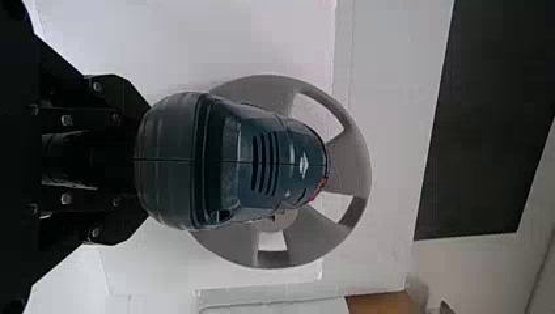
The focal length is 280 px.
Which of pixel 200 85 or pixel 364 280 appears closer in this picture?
pixel 200 85

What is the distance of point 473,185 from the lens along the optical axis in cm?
127.4

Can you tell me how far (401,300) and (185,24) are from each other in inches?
57.76

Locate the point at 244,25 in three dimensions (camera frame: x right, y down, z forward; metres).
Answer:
(-0.046, -0.189, 0.399)

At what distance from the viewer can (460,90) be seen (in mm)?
1115

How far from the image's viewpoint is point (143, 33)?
1.283 ft

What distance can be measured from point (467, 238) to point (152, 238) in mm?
1502

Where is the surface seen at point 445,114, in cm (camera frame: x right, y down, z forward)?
(68.7, -18.1, 114.1)

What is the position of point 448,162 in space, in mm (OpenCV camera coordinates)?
(744, 17, 1217)

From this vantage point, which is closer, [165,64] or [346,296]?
[165,64]

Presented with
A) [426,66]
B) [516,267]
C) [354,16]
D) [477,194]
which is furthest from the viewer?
[516,267]

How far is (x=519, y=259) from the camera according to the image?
1.481m

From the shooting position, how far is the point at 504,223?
136.9 cm

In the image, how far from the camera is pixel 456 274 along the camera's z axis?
4.822 ft

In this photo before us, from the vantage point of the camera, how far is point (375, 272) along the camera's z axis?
1.300 meters

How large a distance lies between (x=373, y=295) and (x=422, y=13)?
1.217 meters

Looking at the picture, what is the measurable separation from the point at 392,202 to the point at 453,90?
50.7 centimetres

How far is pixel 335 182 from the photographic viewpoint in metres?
0.383

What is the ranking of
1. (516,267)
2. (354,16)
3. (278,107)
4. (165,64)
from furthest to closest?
(516,267), (354,16), (165,64), (278,107)

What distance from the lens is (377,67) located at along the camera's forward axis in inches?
39.52

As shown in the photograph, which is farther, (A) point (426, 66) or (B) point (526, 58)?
(B) point (526, 58)

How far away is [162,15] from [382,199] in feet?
3.483

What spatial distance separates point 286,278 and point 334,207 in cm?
64.8
